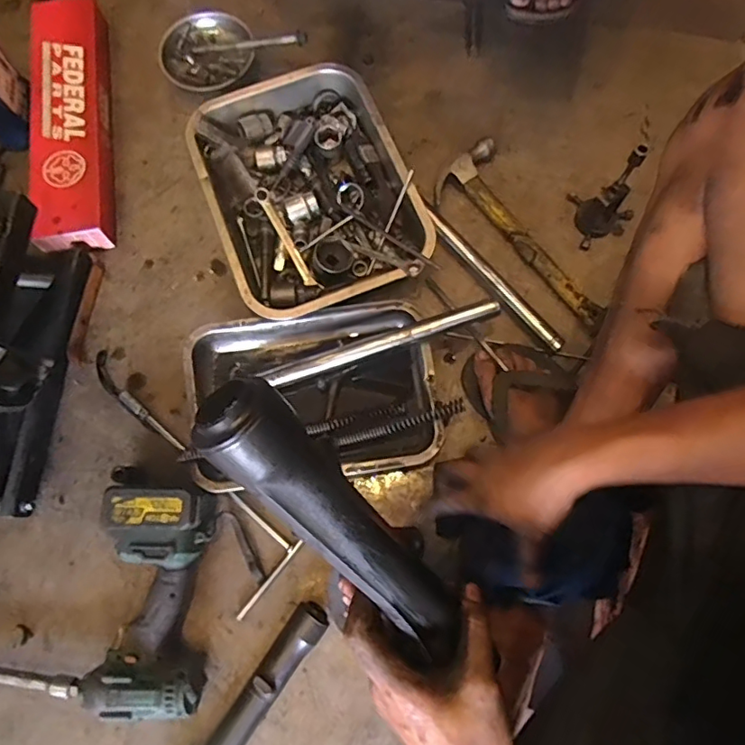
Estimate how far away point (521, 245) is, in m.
0.745
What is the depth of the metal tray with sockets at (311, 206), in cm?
76.8
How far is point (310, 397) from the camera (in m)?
0.660
